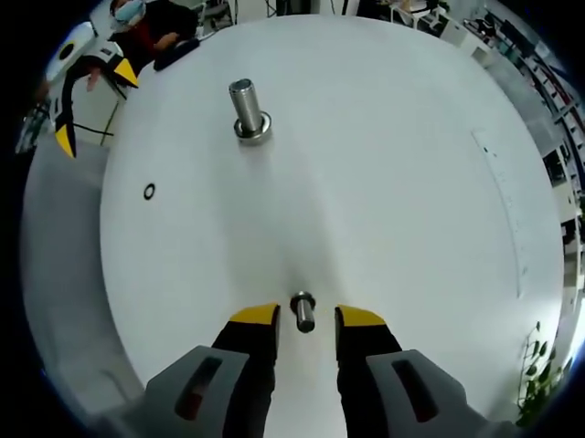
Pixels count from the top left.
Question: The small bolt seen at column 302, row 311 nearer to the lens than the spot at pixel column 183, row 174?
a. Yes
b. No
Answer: a

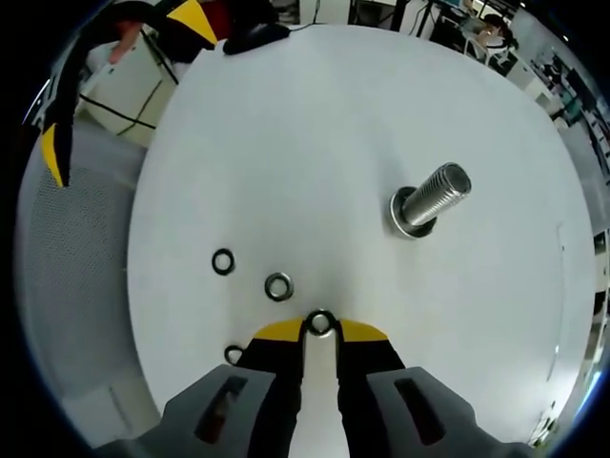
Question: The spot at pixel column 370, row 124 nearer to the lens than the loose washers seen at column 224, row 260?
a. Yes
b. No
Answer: b

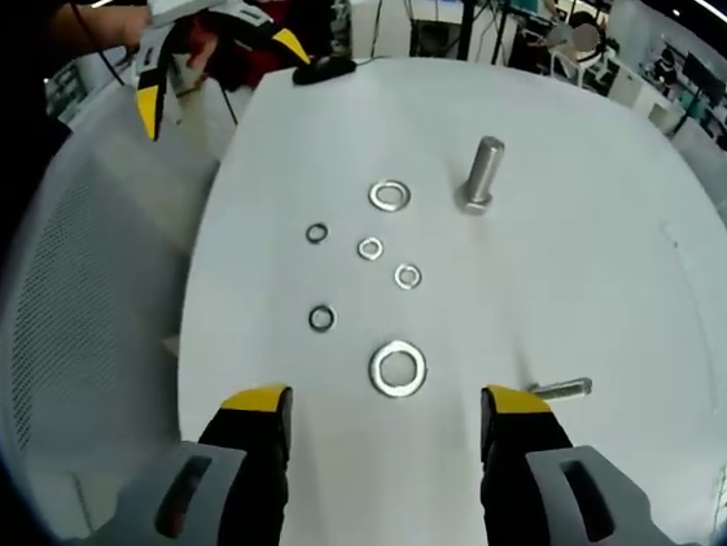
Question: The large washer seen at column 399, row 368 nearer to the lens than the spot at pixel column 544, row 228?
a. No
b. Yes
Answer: b

